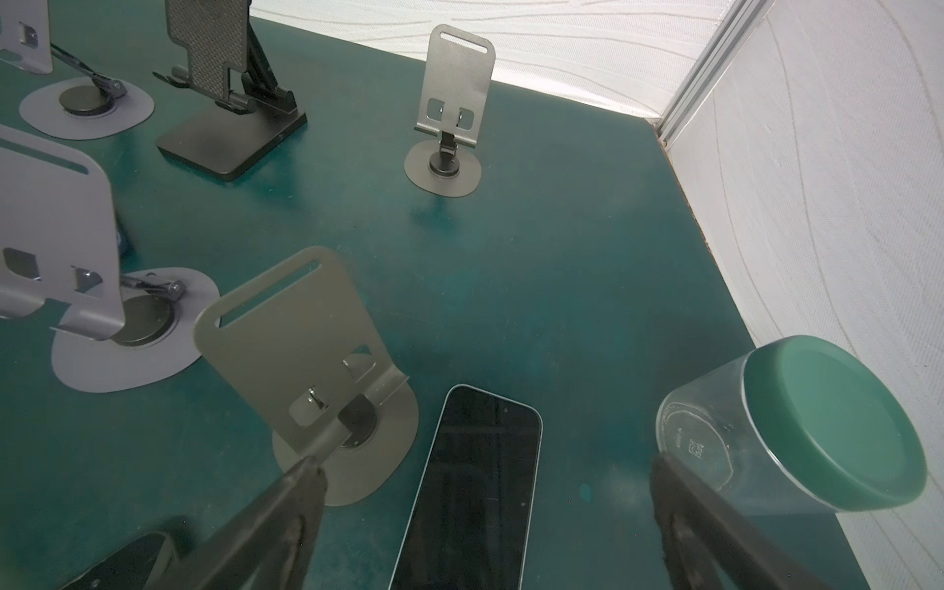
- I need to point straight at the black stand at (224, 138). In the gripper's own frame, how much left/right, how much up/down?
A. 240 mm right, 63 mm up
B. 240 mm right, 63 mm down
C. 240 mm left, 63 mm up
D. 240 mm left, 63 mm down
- C. 240 mm left, 63 mm up
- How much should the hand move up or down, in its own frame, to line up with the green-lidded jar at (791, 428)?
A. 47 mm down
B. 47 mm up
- A. 47 mm down
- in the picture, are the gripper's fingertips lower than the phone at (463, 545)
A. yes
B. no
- B. no
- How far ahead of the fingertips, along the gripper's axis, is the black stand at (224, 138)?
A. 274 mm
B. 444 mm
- A. 274 mm
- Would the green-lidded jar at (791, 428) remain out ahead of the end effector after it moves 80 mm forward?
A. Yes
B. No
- B. No
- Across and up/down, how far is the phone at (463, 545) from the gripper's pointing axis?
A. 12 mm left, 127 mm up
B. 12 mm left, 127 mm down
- B. 12 mm left, 127 mm down
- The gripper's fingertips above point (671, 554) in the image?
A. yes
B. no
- A. yes
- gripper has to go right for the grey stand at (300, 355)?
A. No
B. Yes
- A. No
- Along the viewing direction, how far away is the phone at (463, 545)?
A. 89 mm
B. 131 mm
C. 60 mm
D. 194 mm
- D. 194 mm
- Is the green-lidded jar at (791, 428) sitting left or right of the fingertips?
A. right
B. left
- A. right
